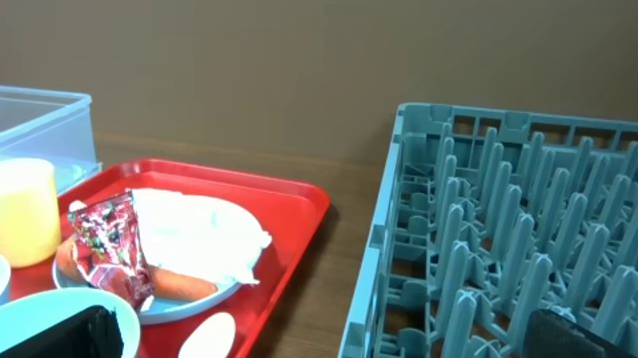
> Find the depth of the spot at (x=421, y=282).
I'd say 354 mm.
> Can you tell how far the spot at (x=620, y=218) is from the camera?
It's 437 mm away.
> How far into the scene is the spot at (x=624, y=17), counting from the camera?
About 485 mm from the camera.
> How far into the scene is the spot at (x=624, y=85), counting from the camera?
About 515 mm.
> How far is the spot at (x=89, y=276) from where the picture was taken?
Looks like 337 mm.
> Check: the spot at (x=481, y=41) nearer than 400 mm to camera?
no
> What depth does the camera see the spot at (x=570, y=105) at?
About 539 mm from the camera.
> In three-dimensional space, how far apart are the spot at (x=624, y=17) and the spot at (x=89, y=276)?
My estimate is 607 mm.
